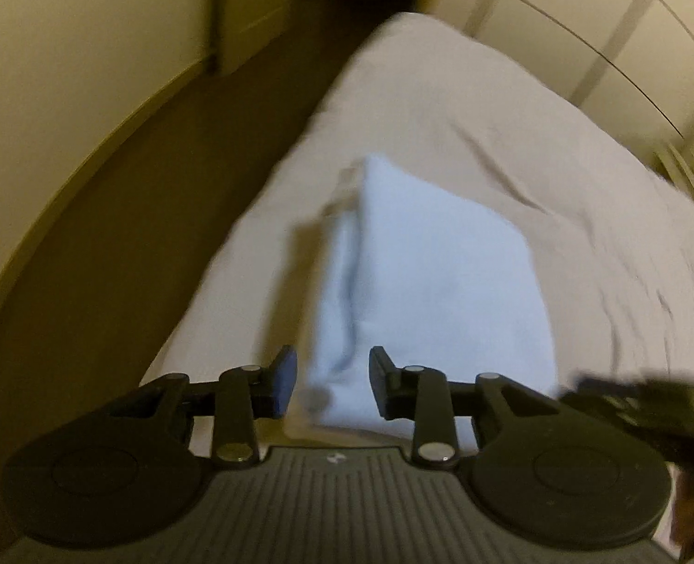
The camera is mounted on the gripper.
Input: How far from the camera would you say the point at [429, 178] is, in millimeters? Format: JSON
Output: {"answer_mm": 447}
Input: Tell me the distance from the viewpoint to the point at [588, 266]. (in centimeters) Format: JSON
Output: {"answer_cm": 48.3}
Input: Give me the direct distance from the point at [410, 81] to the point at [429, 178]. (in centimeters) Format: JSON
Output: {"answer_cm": 25.1}
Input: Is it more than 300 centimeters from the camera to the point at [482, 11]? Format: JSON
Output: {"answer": false}
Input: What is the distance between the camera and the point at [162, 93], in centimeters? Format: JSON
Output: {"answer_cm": 111.8}
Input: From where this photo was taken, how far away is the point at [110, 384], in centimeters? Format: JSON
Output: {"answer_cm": 76.6}
